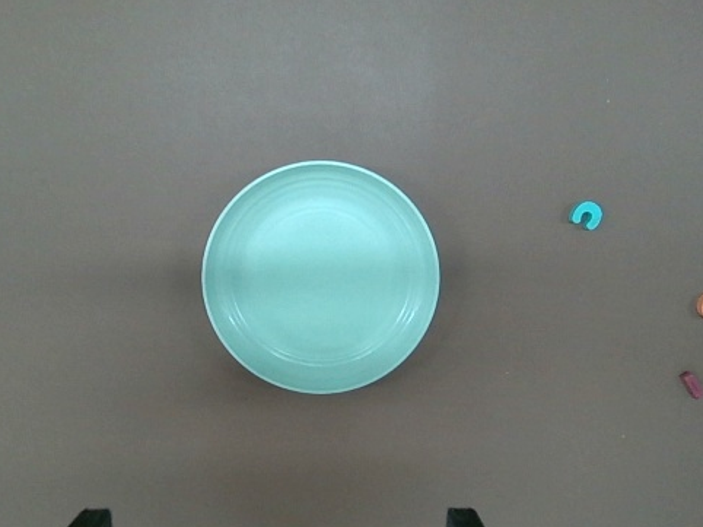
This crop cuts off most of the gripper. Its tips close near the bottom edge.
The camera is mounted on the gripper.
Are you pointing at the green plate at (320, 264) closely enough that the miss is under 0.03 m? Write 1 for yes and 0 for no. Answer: 0
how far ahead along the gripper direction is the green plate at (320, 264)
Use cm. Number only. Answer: 33.1
